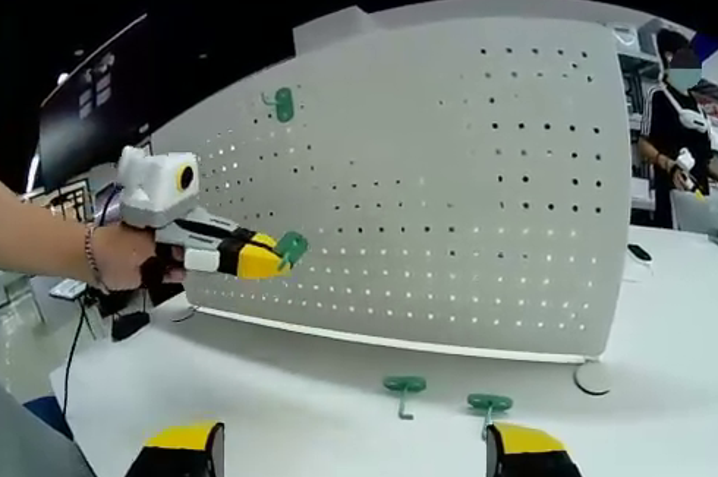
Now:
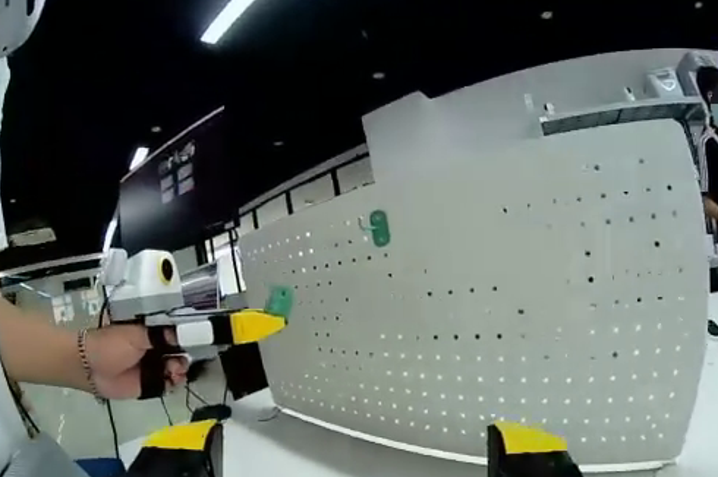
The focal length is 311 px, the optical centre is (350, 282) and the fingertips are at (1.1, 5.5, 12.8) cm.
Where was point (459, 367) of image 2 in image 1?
[375, 261]
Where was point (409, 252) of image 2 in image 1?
[321, 133]
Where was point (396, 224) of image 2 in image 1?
[306, 105]
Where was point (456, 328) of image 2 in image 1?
[373, 220]
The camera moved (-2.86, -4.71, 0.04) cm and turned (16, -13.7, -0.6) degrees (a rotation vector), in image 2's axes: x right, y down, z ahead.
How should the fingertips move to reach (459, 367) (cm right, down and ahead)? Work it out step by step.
Same point in image 1: (375, 261)
Lens distortion: too large to triangulate
Depth by eye ≈ 33.8 cm
Right of the camera ≈ 12.7 cm
Down from the camera ≈ 10.0 cm
From the fingertips = (right, down, depth) - fingertips = (12.7, 10.0, 33.8) - (1.1, 5.5, 12.8) = (11.6, 4.5, 21.0) cm
Between the fingers? no
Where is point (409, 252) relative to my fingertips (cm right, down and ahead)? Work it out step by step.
Same point in image 1: (321, 133)
Lens distortion: too large to triangulate
Depth by eye ≈ 35.7 cm
Right of the camera = (x - centre x) * depth / focal length = (409 - 350) * 35.7 / 311 = 6.8 cm
Down from the camera = (y - centre y) * depth / focal length = (252 - 282) * 35.7 / 311 = -3.4 cm
From the fingertips = (right, down, depth) - fingertips = (6.8, -3.4, 35.7) - (1.1, 5.5, 12.8) = (5.7, -8.9, 22.9) cm
Between the fingers? no
